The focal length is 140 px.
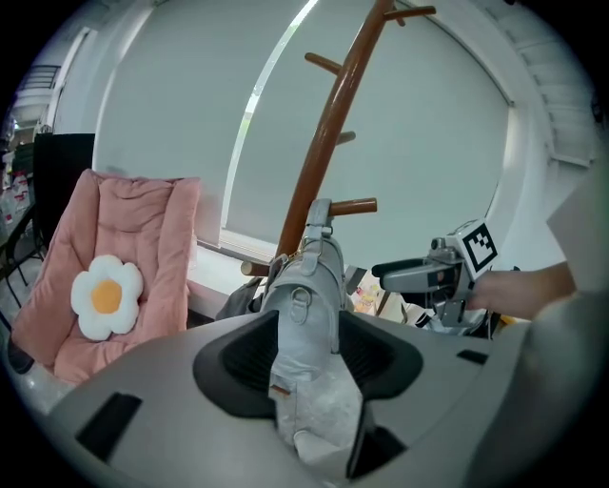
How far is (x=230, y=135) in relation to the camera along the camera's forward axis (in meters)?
0.522

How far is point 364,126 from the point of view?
519 mm

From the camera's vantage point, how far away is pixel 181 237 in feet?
1.350

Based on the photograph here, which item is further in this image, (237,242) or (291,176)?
(237,242)

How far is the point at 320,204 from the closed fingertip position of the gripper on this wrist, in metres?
0.100

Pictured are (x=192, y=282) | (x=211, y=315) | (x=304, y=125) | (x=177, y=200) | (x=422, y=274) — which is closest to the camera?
(x=422, y=274)

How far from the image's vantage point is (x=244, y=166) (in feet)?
1.911

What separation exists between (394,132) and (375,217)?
0.441 m

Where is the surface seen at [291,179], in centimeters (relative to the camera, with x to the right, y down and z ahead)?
(-6.8, -28.8, 61.6)

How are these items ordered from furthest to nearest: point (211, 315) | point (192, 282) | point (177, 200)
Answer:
point (211, 315) → point (192, 282) → point (177, 200)

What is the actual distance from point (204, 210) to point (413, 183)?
1106 millimetres

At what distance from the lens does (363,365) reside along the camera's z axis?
0.063 metres

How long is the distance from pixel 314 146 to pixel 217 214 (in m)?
0.694

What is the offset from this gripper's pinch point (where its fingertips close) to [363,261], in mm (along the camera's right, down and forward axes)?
(316, 53, 682)

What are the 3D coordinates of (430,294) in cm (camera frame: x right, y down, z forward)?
(21.5, 9.0, 19.6)

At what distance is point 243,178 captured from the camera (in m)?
0.605

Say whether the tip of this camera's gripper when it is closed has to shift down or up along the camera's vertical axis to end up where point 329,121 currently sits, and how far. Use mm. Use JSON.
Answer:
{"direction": "up", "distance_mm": 203}

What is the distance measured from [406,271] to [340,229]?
21.50 inches

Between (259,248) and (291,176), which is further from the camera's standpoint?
(259,248)

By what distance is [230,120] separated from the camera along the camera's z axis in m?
0.493

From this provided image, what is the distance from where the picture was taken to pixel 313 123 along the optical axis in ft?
1.698

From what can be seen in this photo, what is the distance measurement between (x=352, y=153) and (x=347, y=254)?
20.06 inches

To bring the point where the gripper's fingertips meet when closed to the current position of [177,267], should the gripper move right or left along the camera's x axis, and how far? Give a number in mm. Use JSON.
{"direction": "left", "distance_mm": 429}

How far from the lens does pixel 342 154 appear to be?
0.575 metres

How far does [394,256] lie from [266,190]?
2.622ft

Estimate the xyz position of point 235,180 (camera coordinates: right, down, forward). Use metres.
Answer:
(-0.336, -0.296, 0.607)
